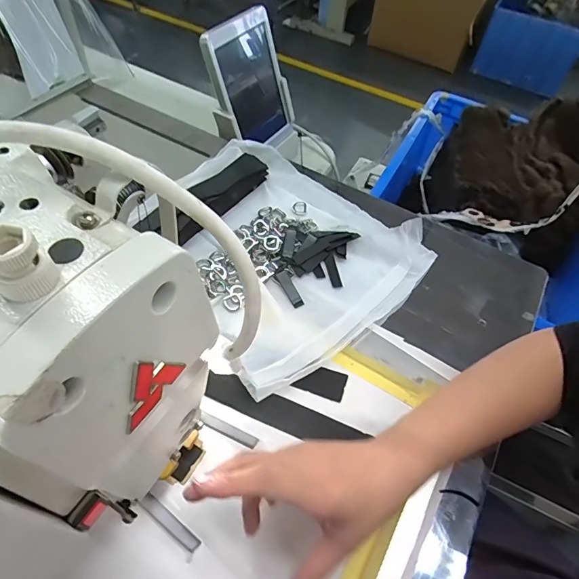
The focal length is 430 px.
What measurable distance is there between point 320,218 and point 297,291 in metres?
0.118

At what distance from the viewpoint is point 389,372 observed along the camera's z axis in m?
0.429

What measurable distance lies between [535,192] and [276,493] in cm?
69.0

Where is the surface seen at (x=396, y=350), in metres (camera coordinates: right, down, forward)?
(0.111, 0.064, 0.444)

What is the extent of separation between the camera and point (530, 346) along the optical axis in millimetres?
386

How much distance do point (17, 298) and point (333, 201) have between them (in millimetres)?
465

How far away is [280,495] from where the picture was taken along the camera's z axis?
0.265 m

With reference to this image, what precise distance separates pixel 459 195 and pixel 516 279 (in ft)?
0.933

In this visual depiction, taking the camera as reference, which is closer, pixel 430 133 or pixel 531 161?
pixel 531 161

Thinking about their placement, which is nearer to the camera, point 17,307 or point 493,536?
point 17,307

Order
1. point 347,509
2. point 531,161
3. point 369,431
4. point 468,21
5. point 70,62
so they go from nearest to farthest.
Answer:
point 347,509 < point 369,431 < point 531,161 < point 70,62 < point 468,21

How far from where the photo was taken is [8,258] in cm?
13.3

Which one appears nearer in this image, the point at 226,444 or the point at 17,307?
the point at 17,307

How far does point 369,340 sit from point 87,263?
1.101 feet

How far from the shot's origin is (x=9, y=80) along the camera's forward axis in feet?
2.549

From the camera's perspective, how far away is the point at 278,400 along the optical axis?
40.0 centimetres

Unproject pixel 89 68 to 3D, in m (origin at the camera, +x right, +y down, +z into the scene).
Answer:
(-0.430, -0.476, 0.923)

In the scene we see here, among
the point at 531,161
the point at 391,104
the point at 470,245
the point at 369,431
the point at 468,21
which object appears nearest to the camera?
the point at 369,431

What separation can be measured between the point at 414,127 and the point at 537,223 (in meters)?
0.292

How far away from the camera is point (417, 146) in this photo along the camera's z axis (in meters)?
0.906

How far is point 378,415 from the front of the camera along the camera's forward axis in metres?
0.401

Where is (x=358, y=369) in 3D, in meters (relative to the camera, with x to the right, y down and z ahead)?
(0.069, 0.080, 0.430)

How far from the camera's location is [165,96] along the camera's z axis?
3.034ft
